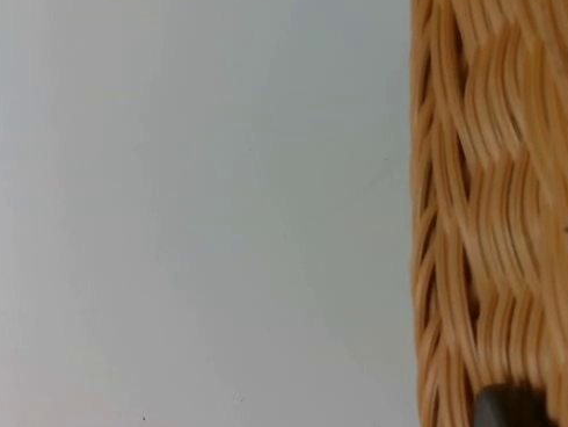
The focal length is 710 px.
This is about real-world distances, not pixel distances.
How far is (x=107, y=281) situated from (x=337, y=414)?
105 millimetres

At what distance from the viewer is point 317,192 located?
0.970ft

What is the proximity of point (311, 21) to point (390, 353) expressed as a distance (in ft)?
0.47

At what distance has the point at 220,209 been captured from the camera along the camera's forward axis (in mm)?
287

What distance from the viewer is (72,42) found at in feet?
0.94

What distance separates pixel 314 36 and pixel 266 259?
98mm

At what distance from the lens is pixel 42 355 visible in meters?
0.27

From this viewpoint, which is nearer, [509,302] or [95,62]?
[509,302]

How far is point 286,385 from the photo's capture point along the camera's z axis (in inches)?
11.05

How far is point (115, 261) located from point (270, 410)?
0.08 metres

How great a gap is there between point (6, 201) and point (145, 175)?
0.05 meters

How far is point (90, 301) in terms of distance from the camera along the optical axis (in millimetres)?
273

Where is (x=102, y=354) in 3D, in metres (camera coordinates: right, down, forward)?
(-0.069, 0.053, 0.270)

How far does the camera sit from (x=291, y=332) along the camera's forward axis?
284mm

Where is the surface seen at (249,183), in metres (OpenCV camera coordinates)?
(-0.014, -0.012, 0.291)

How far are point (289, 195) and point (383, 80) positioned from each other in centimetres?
6.5

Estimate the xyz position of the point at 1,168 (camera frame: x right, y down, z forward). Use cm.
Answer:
(-10.7, -1.7, 27.5)

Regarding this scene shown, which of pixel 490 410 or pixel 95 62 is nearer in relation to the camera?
pixel 490 410

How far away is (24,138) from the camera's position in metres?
0.28

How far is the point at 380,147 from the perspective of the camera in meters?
0.30

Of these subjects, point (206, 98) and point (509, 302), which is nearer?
point (509, 302)
